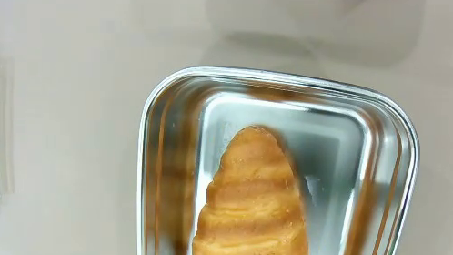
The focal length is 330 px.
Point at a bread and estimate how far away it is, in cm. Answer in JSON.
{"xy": [251, 231], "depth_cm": 16.8}
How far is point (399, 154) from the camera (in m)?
0.14
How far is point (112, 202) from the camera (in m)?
0.22
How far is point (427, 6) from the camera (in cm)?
15.8
